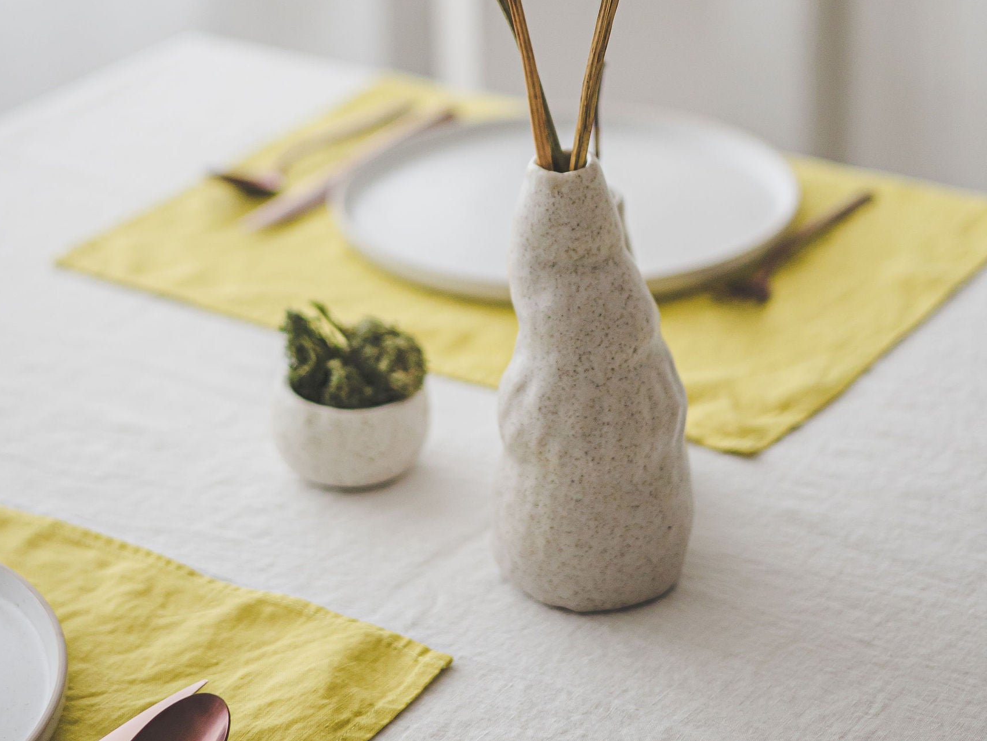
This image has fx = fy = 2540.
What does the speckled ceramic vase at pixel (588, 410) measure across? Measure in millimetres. Looks like 80 mm.
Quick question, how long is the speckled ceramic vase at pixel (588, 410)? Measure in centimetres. Around 19.2 cm, longest side.
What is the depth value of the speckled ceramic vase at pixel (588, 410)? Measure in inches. Roughly 43.9 in.
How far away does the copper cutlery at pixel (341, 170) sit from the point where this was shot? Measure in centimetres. Its depth is about 156.3 cm.
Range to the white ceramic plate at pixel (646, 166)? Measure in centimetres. It's roughly 153.3 cm from the lens.
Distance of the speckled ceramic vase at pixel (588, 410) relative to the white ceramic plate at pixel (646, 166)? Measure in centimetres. Estimated: 43.6 cm.
